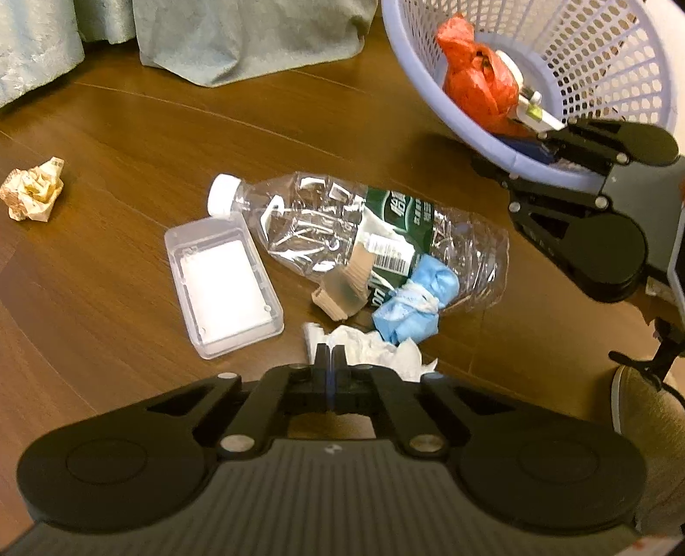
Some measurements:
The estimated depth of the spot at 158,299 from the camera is 0.191 m.
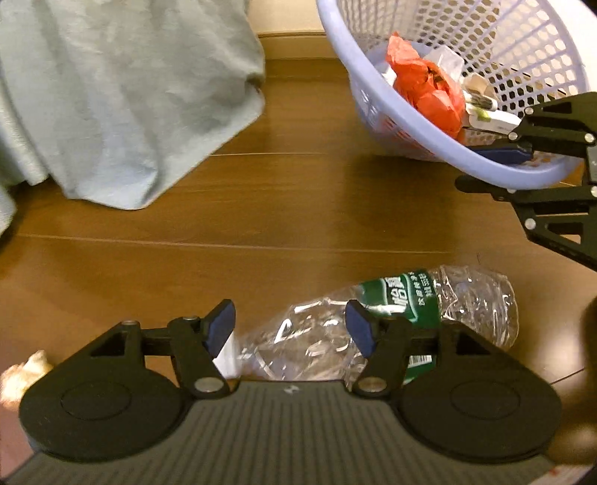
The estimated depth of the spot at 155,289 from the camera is 0.223 m.
